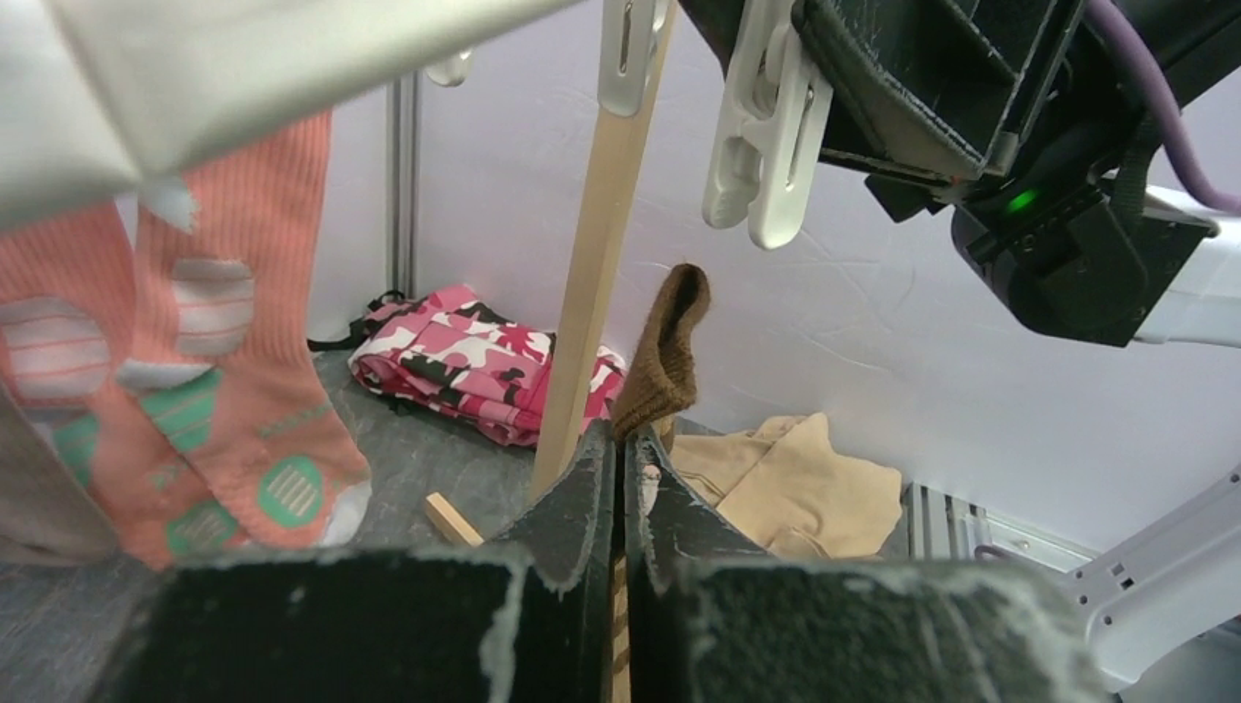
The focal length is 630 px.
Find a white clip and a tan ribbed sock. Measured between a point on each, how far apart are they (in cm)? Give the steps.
White clip: pixel (777, 91), depth: about 12.5 cm
Tan ribbed sock: pixel (660, 387), depth: about 12.9 cm
Difference in the image plane: about 6.3 cm
Depth difference = 12.9 - 12.5 = 0.4 cm
Straight-line distance = sqrt(difference in the image plane^2 + depth difference^2) = sqrt(6.3^2 + 0.4^2) = 6.3 cm
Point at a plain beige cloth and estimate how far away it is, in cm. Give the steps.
Position in the image: (808, 498)
Opposite edges: (733, 434), (879, 548)
Apparent size = sqrt((879 - 733)^2 + (548 - 434)^2) = 185 px
Actual size: about 18.7 cm
Depth = focal length * actual size / apparent size = 630 * 18.7 / 185 = 63.7 cm
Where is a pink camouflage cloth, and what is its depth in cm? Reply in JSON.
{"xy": [450, 358], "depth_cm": 70.7}
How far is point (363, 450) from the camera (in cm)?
64.2
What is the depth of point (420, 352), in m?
0.703
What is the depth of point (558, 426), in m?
0.406
